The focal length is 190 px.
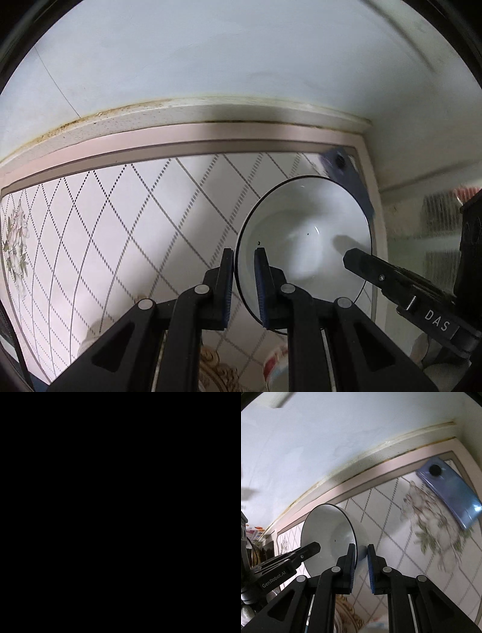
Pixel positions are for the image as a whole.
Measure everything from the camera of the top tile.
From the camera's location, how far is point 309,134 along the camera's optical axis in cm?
32.8

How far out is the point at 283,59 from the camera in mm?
176

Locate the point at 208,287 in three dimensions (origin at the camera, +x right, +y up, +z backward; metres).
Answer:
(-0.016, -0.038, -0.078)

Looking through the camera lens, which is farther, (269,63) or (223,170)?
(223,170)

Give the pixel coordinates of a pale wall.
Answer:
(210,54)

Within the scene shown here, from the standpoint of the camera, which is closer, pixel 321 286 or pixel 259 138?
pixel 321 286

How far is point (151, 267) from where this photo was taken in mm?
220

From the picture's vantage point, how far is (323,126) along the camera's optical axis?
33.6 cm

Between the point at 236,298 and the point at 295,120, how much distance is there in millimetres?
316

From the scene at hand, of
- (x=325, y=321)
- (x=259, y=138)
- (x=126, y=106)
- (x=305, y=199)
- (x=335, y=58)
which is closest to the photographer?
(x=325, y=321)

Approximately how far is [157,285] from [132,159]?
187 millimetres

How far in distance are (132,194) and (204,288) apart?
215 mm

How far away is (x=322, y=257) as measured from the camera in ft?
0.502

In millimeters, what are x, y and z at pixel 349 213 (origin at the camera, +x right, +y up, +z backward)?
(89, -8, -136)

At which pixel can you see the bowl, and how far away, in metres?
(301, 226), 0.157 metres

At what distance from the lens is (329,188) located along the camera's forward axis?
0.131 metres

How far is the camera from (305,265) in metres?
0.155

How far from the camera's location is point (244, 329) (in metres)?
0.230

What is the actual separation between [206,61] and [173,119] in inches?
4.38
